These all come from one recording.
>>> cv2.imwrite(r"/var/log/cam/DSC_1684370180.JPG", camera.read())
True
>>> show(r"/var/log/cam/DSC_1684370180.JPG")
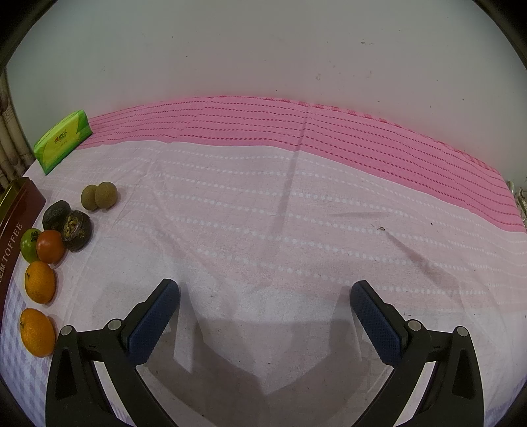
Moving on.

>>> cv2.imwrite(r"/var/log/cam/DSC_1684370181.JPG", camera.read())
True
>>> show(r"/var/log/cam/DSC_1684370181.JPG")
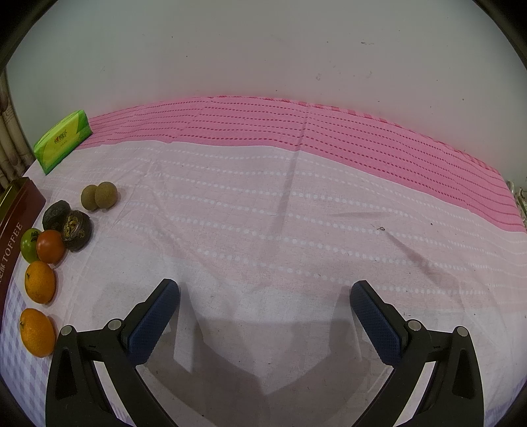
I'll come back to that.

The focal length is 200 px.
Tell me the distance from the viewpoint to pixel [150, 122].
10.0 in

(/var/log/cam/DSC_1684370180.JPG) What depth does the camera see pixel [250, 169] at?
6.8 in

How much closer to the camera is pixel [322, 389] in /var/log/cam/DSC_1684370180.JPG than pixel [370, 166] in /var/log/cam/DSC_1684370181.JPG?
4.2 in

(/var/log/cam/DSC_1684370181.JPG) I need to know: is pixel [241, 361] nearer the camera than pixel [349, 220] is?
yes

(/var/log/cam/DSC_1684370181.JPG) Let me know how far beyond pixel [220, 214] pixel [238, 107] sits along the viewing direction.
4.5 in

